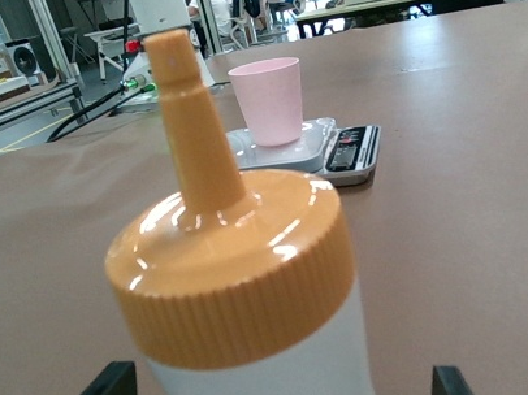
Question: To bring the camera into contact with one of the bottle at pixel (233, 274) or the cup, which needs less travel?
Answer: the bottle

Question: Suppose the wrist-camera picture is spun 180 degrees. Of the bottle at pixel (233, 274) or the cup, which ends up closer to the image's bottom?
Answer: the cup

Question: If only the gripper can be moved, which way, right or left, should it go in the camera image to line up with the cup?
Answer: left

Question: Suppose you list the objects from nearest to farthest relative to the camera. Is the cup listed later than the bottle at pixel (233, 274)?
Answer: yes

